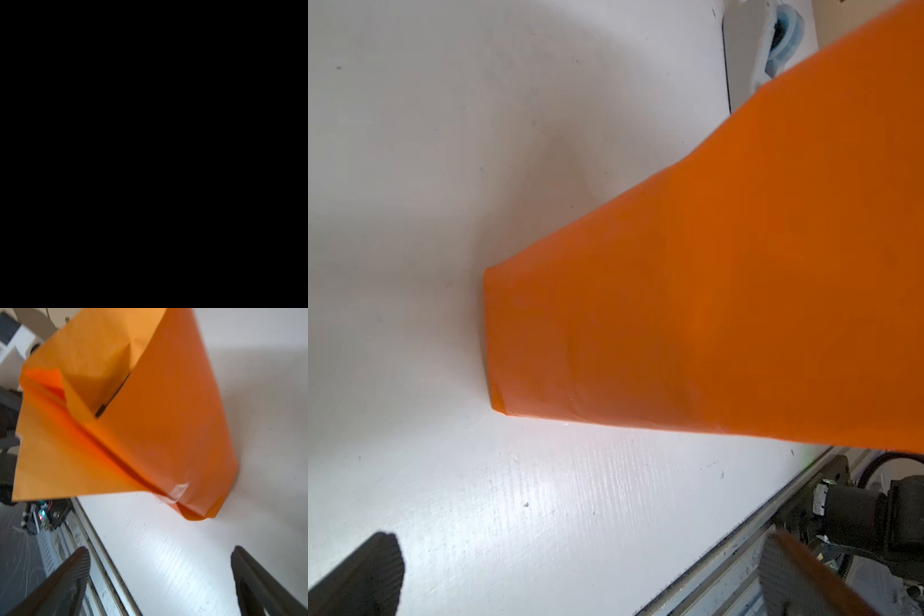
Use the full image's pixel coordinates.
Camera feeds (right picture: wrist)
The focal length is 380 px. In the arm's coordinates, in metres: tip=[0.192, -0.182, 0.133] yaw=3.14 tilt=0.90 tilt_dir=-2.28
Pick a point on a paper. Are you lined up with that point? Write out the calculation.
Paper: at (807, 280)
Spot straight below the gripper: (420, 483)
Error right in the picture ≈ 0.031 m
Error up in the picture ≈ 0.061 m
Picture right, in the arm's axes = (cos(yaw), sin(yaw)) = (cos(3.14), sin(3.14)) = (-1.000, 0.002)
Picture up, in the arm's axes = (-sin(yaw), cos(yaw)) = (-0.002, -1.000)
Move = error right · picture right + error up · picture up = 0.031 · (-1.000, 0.002) + 0.061 · (-0.002, -1.000) = (-0.031, -0.061) m
Goal = tip + move = (0.192, -0.182) + (-0.031, -0.061) = (0.161, -0.243) m
Distance to move = √((-0.031)² + (-0.061)²) = 0.068 m
Lined up (within 0.02 m)? 0.068 ≥ 0.02, so no
